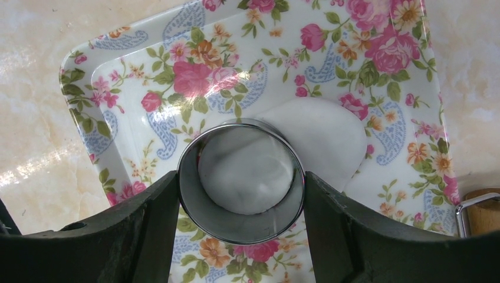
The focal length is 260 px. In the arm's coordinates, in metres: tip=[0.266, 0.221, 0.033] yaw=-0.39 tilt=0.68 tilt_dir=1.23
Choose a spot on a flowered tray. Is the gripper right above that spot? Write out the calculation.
Flowered tray: at (210, 62)
Spot straight below the gripper: (245, 168)
Gap right in the picture: about -0.022 m
Gap up in the picture: about 0.068 m
Picture right, in the arm's axes = (cos(yaw), sin(yaw)) = (cos(-0.39), sin(-0.39)) = (0.925, -0.380)
Picture up, in the arm's axes = (-sin(yaw), cos(yaw)) = (0.380, 0.925)
Move = gap right * picture right + gap up * picture up = -0.022 * (0.925, -0.380) + 0.068 * (0.380, 0.925) = (0.005, 0.071) m
New position = tip + move = (0.266, 0.221) + (0.005, 0.071) = (0.271, 0.292) m
Length of the move = sqrt(0.005^2 + 0.071^2) = 0.071 m
Lined up (within 0.02 m)? 0.071 >= 0.02, so no
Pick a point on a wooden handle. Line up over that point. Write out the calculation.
Wooden handle: at (483, 212)
Spot straight below the gripper: (245, 168)
Gap right in the picture: about 0.142 m
Gap up in the picture: about -0.019 m
Picture right, in the arm's axes = (cos(yaw), sin(yaw)) = (cos(-0.39), sin(-0.39)) = (0.925, -0.380)
Picture up, in the arm's axes = (-sin(yaw), cos(yaw)) = (0.380, 0.925)
Move = gap right * picture right + gap up * picture up = 0.142 * (0.925, -0.380) + (-0.019) * (0.380, 0.925) = (0.124, -0.072) m
New position = tip + move = (0.266, 0.221) + (0.124, -0.072) = (0.390, 0.149) m
Length of the move = sqrt(0.124^2 + (-0.072)^2) = 0.143 m
Lined up before moving (within 0.02 m)? 0.143 >= 0.02, so no
